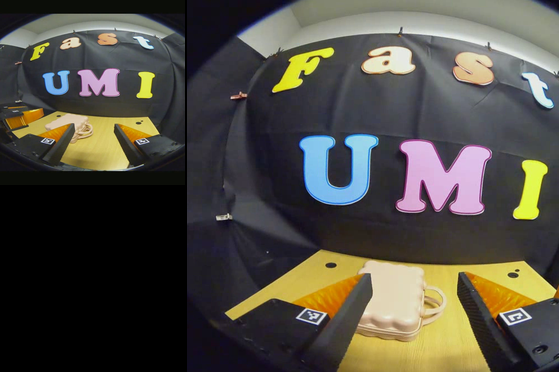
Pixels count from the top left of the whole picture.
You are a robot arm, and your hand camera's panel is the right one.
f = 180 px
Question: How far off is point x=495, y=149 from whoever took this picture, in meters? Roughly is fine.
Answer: 0.57 meters

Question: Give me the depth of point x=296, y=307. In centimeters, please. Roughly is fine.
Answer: 7 centimeters

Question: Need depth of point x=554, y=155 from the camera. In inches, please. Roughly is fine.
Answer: 19 inches

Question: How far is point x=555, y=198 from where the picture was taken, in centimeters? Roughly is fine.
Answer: 50 centimeters

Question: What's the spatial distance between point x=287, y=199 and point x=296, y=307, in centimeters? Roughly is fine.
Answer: 84 centimeters

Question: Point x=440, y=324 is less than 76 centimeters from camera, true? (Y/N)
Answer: Y

